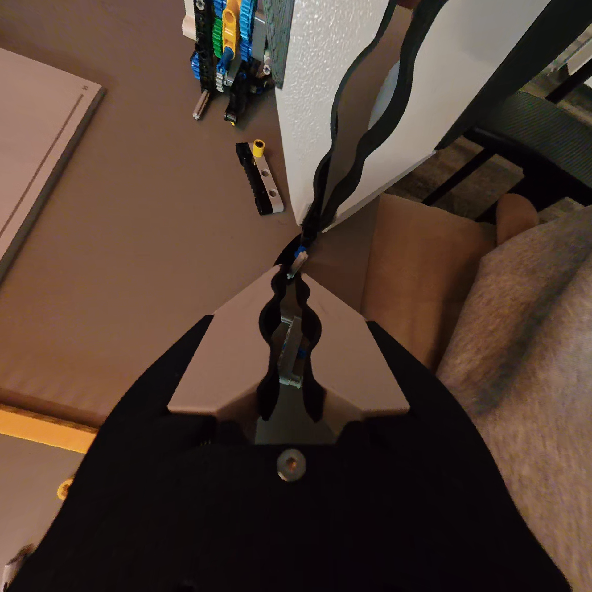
Distance between the surface at (512, 159) and the surface at (149, 330) please
I need it in cm. Return JSON.
=> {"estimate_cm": 36.9}
Which is nearer in depth, the surface at (512, 159) or the surface at (382, 21)? Return JSON.
=> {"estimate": "surface at (382, 21)"}
Give me the depth of the surface at (96, 380). I need it in cm. Return JSON.
=> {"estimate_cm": 12.1}
how far away is the surface at (149, 330) from the camera in this shot
I need it in cm. Return JSON.
=> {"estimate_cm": 13.3}
Tell me how far into the scene the surface at (166, 252) sits, measured from the camera. I need it in cm. Return JSON.
=> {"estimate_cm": 14.6}
Estimate the camera's range to the surface at (119, 404). I need it in cm. Return JSON.
=> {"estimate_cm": 6.5}
